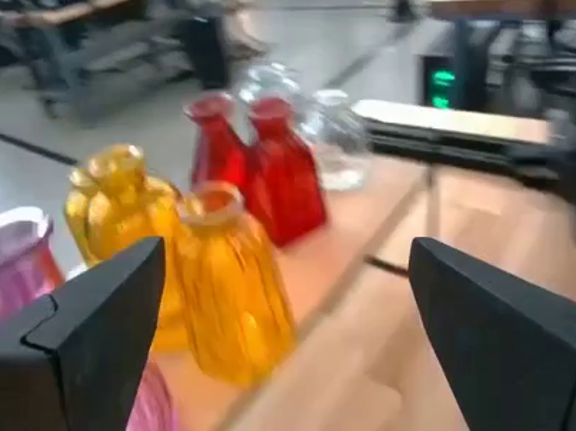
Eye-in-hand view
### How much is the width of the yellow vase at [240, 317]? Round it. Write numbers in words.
five centimetres

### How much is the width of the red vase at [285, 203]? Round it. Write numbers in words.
five centimetres

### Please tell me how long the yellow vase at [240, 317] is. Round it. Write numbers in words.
twelve centimetres

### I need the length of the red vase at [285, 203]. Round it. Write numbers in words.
eleven centimetres

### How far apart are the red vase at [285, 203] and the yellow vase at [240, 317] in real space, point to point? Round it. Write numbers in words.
twelve centimetres

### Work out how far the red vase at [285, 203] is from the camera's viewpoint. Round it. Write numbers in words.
thirty-five centimetres

